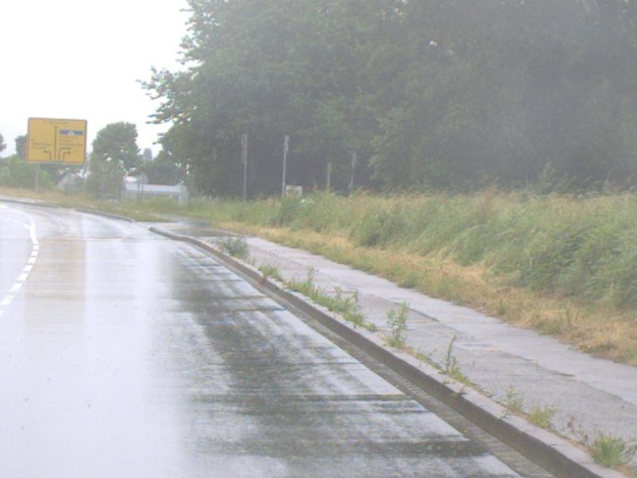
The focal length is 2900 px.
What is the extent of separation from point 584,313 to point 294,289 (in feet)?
36.3

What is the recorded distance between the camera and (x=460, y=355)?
24181 mm

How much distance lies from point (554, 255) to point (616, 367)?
13.0m

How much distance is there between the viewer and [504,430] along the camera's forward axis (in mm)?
18560

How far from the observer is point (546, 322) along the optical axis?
30.6 meters

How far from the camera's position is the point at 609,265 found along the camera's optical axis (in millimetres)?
33344

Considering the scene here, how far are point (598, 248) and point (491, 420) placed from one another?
16352mm

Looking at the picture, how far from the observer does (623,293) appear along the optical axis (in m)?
30.5

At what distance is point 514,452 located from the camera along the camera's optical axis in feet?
58.2

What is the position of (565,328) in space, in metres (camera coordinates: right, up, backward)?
(2.49, -0.90, -29.27)

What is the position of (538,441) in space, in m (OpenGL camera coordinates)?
(1.29, -1.18, -17.10)

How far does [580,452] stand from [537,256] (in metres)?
24.6

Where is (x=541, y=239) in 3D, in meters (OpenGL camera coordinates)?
(3.29, 0.00, -42.84)

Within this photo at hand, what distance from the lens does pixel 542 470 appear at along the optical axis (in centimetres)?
1603

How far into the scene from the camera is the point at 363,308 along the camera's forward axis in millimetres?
32914

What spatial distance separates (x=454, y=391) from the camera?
21.6 metres

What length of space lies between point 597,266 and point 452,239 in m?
15.4
